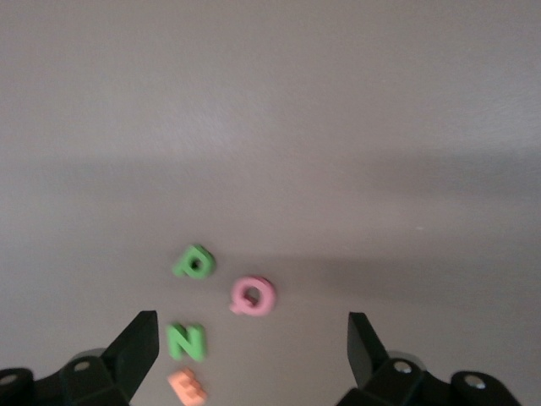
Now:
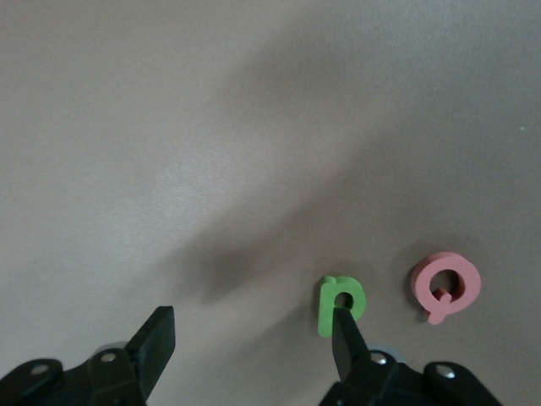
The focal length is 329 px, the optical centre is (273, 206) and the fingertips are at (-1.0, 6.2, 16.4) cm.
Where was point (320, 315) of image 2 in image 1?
[178, 261]
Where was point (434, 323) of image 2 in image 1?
[232, 311]
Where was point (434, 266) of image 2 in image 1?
[252, 282]
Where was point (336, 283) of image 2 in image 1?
[197, 251]
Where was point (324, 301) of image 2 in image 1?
[185, 255]
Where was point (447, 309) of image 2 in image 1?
[244, 308]
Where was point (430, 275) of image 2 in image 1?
[248, 285]
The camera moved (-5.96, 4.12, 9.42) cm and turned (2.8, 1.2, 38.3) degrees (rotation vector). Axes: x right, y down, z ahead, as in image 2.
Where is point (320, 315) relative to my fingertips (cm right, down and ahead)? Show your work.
Match in image 1: (178, 261)
Lens distortion: small
Corrected for the turn = (178, 261) rotated by (-2.8, -1.2, -38.3) degrees = (231, 327)
Shift in x = 231 - 320 = -89 px
Pixels from centre = 231 - 273 = -42 px
Depth = (focal length · move right - pixels from centre · move ahead) / shift = (329 · (-5.96) - (-42) · 9.42) / (-89) = (-1960.84 - (-395.64)) / (-89) = -1565.2 / (-89) = 17.6 cm
Right of the camera = (x - centre x) · depth / focal length = (320 - 273) · 17.6 / 329 = 2.5 cm
Down from the camera = (y - centre y) · depth / focal length = (315 - 206) · 17.6 / 329 = 5.8 cm
From the fingertips = (right, down, depth) - fingertips = (2.5, 5.8, 17.6) - (-1.0, 6.2, 16.4) = (3.5, -0.4, 1.2) cm
Between the fingers? maybe
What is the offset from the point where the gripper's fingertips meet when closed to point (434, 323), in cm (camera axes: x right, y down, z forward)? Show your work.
Match in image 1: (232, 311)
Lens distortion: small
Corrected for the turn = (232, 311) rotated by (-2.8, -1.2, -38.3) degrees = (305, 333)
Shift in x = 305 - 434 = -129 px
Pixels from centre = 305 - 273 = 32 px
Depth = (focal length · move right - pixels from centre · move ahead) / shift = (329 · (-5.96) - 32 · 9.42) / (-129) = (-1960.84 - 301.44) / (-129) = -2262.28 / (-129) = 17.5 cm
Right of the camera ≈ 8.7 cm
Down from the camera ≈ 6.3 cm
From the fingertips = (right, down, depth) - fingertips = (8.7, 6.3, 17.5) - (-1.0, 6.2, 16.4) = (9.7, 0.1, 1.1) cm
Between the fingers? no
